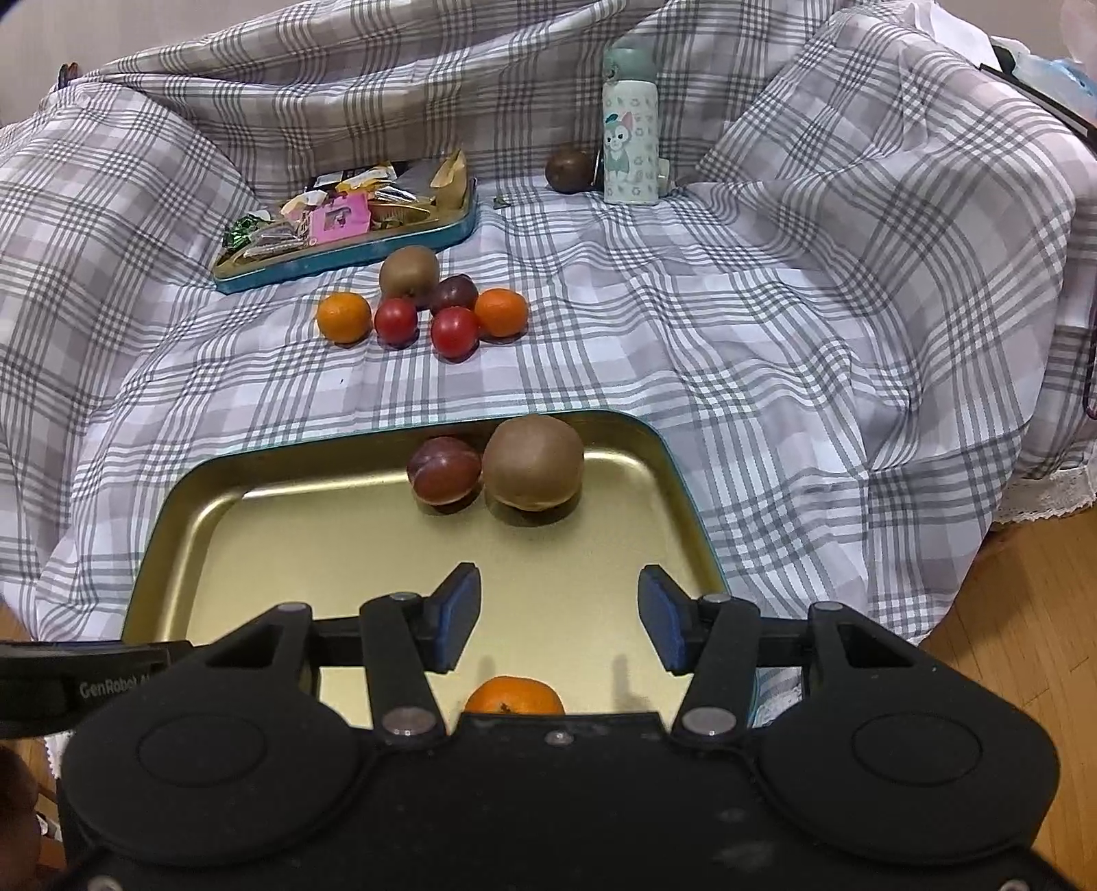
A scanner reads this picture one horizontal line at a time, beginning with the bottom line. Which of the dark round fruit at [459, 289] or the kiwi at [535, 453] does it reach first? the kiwi
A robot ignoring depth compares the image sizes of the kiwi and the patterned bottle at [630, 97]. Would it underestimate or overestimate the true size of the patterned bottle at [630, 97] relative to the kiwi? underestimate
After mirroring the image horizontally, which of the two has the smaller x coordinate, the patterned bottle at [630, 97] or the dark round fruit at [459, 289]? the patterned bottle
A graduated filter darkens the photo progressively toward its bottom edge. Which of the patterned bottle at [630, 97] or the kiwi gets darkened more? the kiwi
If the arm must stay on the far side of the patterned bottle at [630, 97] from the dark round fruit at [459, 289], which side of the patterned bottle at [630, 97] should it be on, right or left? right
